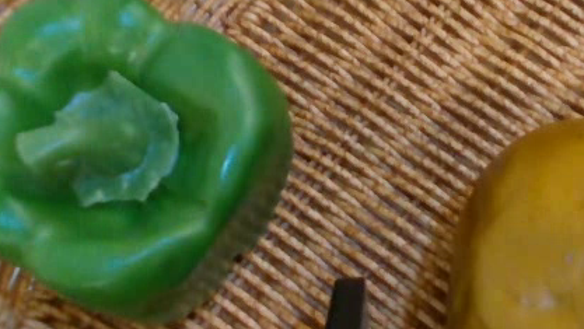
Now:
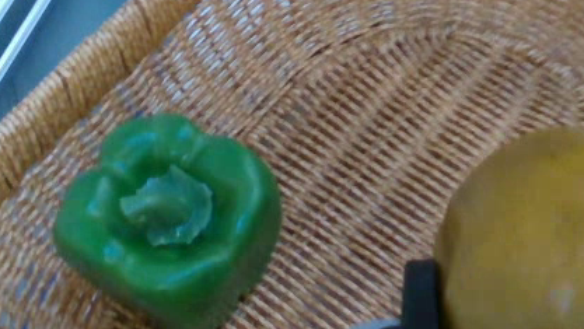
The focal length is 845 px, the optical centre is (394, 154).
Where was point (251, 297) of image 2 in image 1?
[251, 256]
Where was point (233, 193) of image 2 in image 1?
[212, 119]
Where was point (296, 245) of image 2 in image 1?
[314, 178]
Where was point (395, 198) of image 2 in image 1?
[457, 109]
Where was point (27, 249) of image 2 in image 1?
out of view
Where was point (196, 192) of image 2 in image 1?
[153, 116]
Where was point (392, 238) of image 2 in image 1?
[454, 169]
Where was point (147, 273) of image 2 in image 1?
[72, 256]
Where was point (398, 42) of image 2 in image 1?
out of view
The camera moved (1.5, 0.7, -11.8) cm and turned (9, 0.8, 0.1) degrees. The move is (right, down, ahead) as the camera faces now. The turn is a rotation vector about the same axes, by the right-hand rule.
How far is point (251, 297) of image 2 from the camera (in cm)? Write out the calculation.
Same point in image 1: (251, 256)
Lens distortion: small
Corrected for the turn = (251, 256) rotated by (-9, -0.8, -0.1) degrees = (234, 395)
Parallax in y = 395 − 297 = 98 px
Pixels from centre = 395 − 154 = 241 px
Depth = (focal length × move down − pixels from centre × move ahead) ÷ parallax = (845 × 0.7 − 241 × (-11.8)) ÷ 98 = (591.5 − (-2843.8)) ÷ 98 = 3435.3 ÷ 98 = 35.1 cm
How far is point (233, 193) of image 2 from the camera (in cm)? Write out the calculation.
Same point in image 1: (212, 119)
Lens distortion: small
Corrected for the turn = (212, 119) rotated by (-9, -0.8, -0.1) degrees = (199, 253)
Parallax in y = 253 − 193 = 60 px
Pixels from centre = 253 − 154 = 99 px
Depth = (focal length × move down − pixels from centre × move ahead) ÷ parallax = (845 × 0.7 − 99 × (-11.8)) ÷ 60 = (591.5 − (-1168.2)) ÷ 60 = 1759.7 ÷ 60 = 29.3 cm
